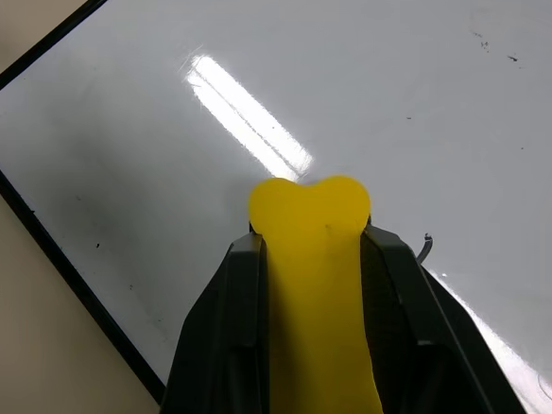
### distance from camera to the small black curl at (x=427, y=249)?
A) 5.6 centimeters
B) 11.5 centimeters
B)

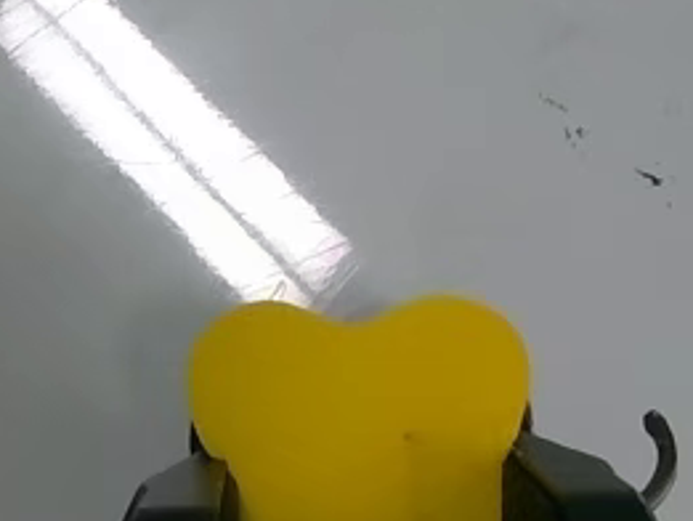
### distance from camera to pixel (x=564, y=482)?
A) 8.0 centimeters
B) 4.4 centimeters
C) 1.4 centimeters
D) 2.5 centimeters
A)

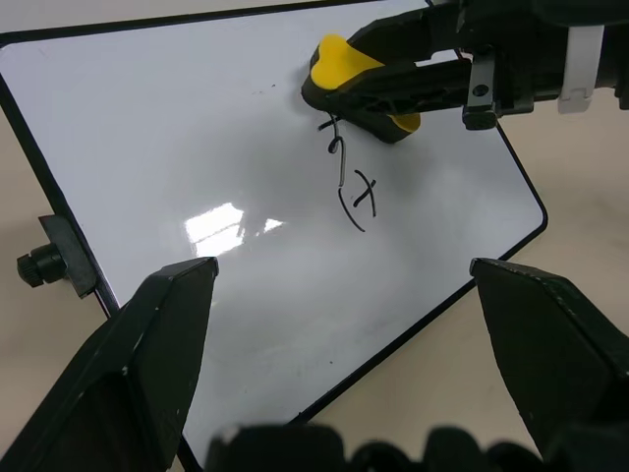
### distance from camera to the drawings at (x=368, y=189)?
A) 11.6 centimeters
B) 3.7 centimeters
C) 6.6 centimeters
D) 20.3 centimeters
D)

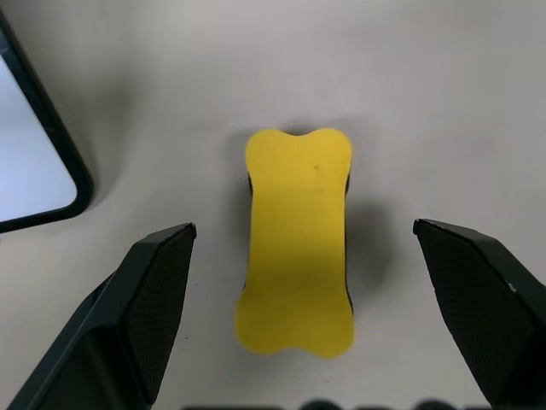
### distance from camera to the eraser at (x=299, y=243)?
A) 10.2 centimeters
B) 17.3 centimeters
A)

